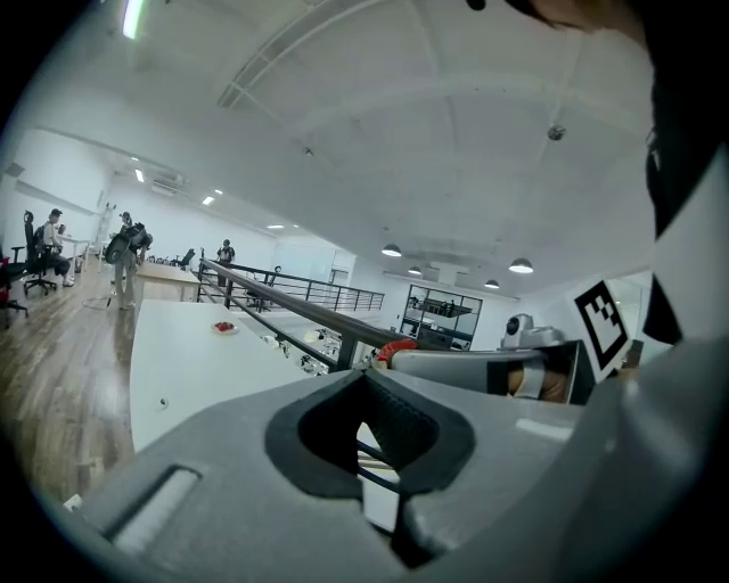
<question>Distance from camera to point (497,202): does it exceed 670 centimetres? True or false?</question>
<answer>False.</answer>
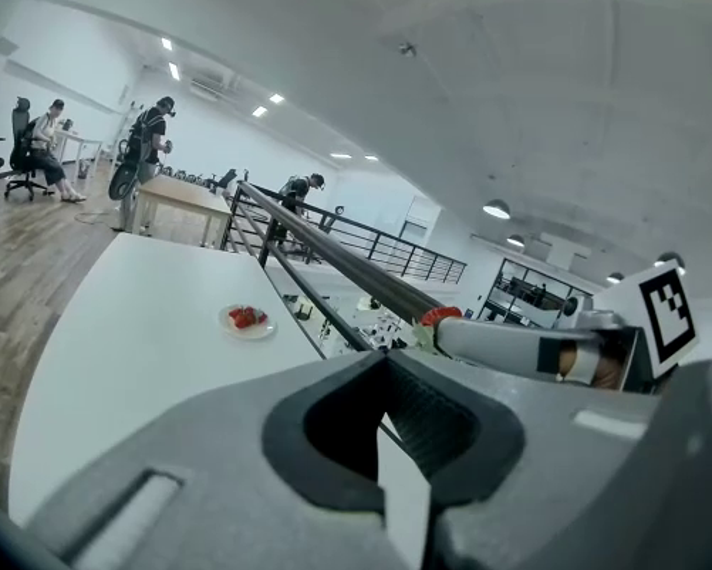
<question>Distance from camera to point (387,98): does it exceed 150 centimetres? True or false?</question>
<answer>True.</answer>
